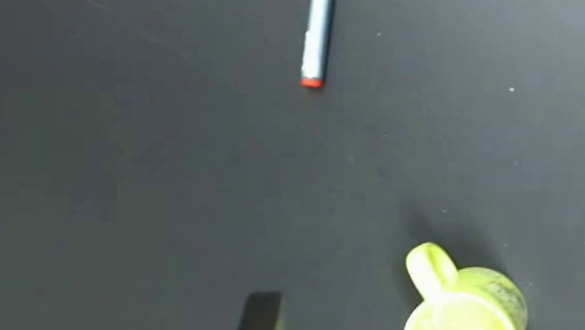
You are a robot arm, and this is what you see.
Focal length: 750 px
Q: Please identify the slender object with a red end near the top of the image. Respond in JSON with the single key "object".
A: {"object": "marker or pen"}
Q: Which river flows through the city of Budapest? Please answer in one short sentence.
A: The Danube flows through Budapest.
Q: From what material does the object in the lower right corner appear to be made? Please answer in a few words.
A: Glazed ceramic, apparently
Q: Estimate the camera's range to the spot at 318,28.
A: 65.3 cm
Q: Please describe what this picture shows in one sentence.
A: The picture shows a dark surface viewed from above, with a yellow-green mug at the lower right, a grey marker or pen with a red end at the top, and a dark object partly visible at the bottom edge.
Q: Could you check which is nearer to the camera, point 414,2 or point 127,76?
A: Point 414,2
